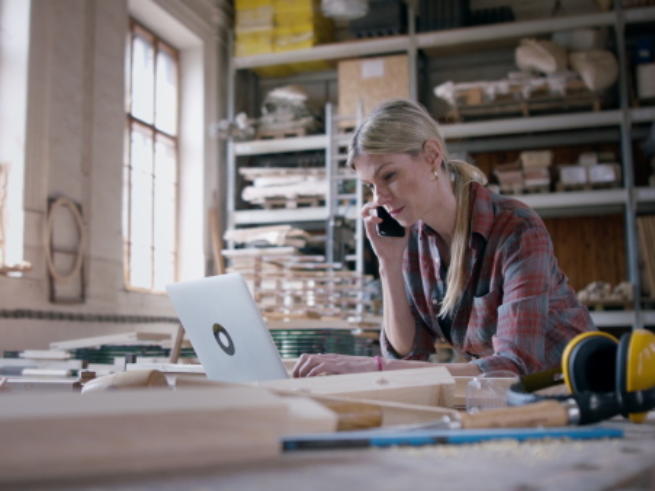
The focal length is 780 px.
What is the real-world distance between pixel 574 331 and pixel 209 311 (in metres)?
1.17

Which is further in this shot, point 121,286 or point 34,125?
point 121,286

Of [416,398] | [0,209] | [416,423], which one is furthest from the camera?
[0,209]

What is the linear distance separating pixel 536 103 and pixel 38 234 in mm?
5937

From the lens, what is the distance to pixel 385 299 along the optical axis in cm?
290

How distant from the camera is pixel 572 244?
10.3 meters

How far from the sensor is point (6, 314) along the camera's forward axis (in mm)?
6706

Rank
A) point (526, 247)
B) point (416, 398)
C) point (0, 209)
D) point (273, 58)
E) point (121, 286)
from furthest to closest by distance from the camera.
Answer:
point (273, 58) → point (121, 286) → point (0, 209) → point (526, 247) → point (416, 398)

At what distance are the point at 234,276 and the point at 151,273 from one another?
762 cm

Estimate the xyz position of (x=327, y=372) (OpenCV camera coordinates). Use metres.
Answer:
(0.00, 0.34, 2.08)

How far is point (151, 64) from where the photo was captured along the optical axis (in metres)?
9.98

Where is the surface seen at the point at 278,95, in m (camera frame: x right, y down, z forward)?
(-0.67, -2.03, 10.53)

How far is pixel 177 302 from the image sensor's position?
257 cm

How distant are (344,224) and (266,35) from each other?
116 inches

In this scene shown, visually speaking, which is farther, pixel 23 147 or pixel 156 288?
pixel 156 288

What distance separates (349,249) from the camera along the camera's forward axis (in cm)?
1031

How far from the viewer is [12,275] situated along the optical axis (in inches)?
268

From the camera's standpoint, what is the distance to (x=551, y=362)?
8.22 feet

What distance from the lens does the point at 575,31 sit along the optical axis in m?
9.70

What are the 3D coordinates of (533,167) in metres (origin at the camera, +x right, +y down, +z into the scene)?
(2.46, -0.93, 9.45)

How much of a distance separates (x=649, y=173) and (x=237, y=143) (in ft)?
17.7

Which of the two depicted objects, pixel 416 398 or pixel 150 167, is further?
pixel 150 167

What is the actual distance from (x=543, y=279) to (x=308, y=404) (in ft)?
5.11
